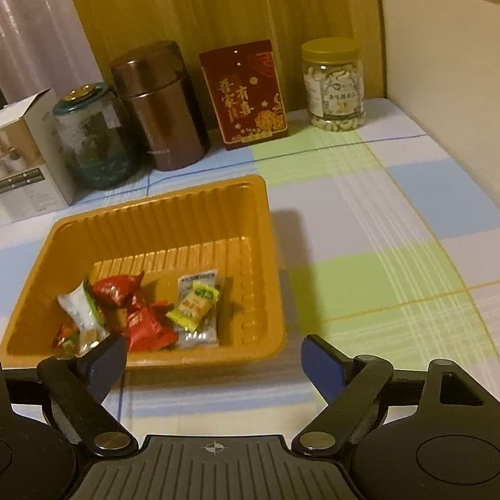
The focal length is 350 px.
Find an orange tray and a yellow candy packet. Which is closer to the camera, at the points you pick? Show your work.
Orange tray: at (218, 225), depth ~ 39.8 cm
Yellow candy packet: at (187, 315), depth ~ 31.0 cm
Comparison: 31.0 < 39.8
Closer: yellow candy packet
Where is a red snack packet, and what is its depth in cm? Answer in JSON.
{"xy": [112, 290], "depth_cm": 35.7}
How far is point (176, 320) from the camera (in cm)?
31.0
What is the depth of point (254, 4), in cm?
45.5
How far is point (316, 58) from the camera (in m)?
0.45
